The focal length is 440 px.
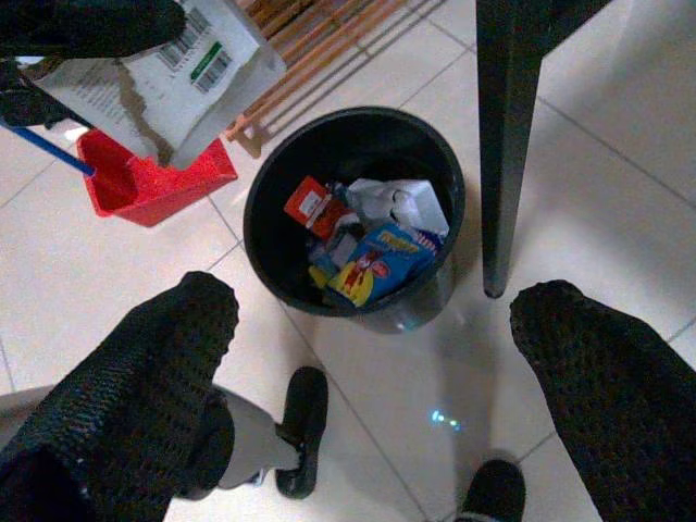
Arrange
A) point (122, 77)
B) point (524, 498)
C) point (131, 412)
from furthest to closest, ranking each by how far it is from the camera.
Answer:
point (524, 498) → point (122, 77) → point (131, 412)

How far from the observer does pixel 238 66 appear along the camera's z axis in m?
0.25

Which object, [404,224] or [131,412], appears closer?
[131,412]

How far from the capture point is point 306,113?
0.84 meters

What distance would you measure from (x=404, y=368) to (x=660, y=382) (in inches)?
23.83

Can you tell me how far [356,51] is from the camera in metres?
0.82

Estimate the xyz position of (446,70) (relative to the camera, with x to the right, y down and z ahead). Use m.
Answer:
(0.174, -0.330, 0.771)

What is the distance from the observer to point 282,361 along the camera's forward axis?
0.71m

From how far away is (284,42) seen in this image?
0.84m

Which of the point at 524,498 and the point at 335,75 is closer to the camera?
the point at 524,498

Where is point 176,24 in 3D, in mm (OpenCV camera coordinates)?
(-85, -114, 214)

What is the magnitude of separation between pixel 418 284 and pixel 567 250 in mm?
297

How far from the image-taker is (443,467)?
1.944ft

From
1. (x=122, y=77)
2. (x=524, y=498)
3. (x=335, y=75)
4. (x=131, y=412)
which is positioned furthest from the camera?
(x=335, y=75)

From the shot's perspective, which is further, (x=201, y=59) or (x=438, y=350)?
(x=438, y=350)

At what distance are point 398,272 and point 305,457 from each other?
305 mm

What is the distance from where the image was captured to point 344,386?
670mm

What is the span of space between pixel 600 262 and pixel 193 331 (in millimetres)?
651

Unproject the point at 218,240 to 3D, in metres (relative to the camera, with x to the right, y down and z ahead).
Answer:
(-0.243, -0.028, 0.814)

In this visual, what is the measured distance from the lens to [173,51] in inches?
9.19

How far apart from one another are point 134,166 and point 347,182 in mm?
562

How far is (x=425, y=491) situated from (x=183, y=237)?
0.60 m

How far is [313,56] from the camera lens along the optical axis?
31.37 inches
